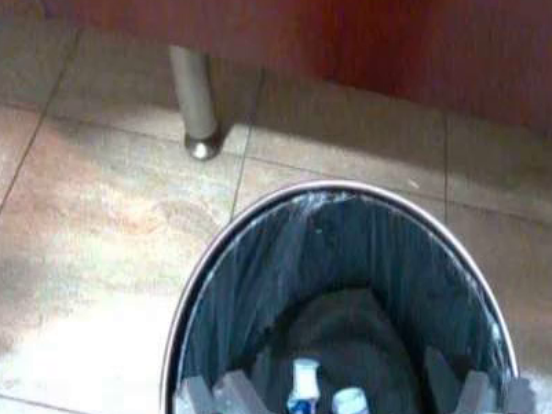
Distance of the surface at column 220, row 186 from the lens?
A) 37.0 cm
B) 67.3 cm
B
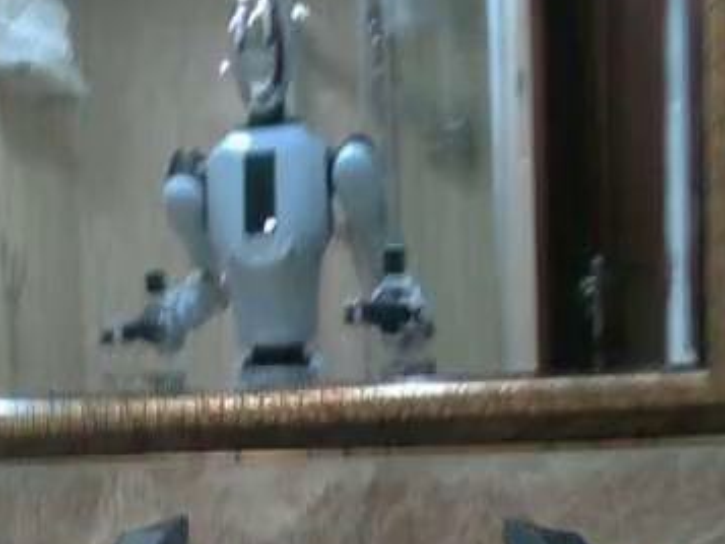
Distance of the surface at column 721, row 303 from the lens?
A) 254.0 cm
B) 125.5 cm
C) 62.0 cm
C
